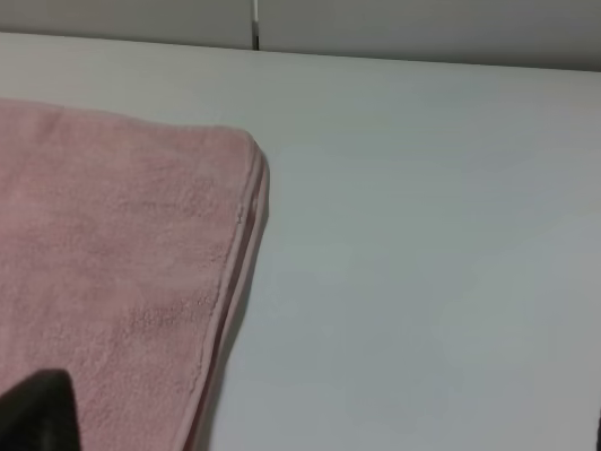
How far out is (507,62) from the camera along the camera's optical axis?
2.434 feet

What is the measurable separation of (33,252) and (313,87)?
1.000ft

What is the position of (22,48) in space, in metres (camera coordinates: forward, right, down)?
(0.691, -0.272, -0.173)

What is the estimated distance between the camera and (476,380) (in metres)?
0.427

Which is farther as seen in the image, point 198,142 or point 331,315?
point 198,142

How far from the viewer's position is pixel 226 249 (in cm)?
48.2

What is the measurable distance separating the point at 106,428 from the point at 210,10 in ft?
1.582

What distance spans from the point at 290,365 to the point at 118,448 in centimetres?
11.2

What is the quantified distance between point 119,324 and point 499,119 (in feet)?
1.259

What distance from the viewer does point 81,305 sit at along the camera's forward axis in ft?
1.456

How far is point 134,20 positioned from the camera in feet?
2.455

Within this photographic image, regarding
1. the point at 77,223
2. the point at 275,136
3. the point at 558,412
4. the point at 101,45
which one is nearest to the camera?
the point at 558,412

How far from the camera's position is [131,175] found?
518 mm

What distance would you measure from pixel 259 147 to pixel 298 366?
20.9 cm

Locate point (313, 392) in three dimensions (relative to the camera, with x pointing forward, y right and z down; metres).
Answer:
(0.418, 0.008, 0.102)

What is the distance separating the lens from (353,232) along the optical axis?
0.514 metres

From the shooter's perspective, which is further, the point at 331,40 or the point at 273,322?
the point at 331,40

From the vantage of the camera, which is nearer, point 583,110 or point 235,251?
point 235,251

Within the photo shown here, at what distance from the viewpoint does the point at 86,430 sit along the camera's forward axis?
38.8 centimetres

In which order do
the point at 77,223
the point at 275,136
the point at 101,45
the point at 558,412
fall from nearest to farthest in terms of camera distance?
the point at 558,412, the point at 77,223, the point at 275,136, the point at 101,45

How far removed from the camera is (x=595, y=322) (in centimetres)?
46.1

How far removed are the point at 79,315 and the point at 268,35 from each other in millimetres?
413

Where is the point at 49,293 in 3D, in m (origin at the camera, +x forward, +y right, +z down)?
(0.449, -0.161, 0.044)
